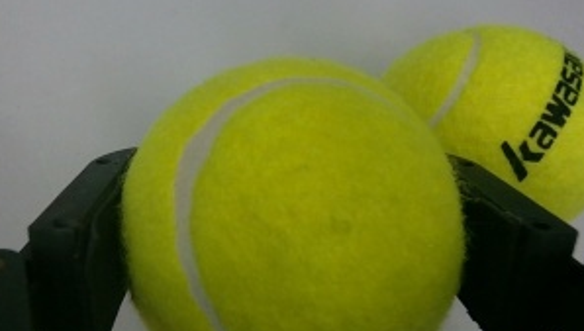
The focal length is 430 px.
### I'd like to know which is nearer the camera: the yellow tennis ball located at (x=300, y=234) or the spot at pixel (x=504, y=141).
The yellow tennis ball located at (x=300, y=234) is the nearer one.

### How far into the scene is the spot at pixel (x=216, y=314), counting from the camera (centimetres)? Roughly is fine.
About 6 cm.

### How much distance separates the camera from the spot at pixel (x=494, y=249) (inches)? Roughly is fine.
Approximately 3 in.

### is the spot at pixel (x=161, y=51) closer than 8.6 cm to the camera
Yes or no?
no

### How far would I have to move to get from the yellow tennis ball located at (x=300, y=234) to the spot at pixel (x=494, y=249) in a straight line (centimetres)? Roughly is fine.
I get 4 cm.

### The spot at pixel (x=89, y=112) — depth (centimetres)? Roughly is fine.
It's roughly 15 cm from the lens.

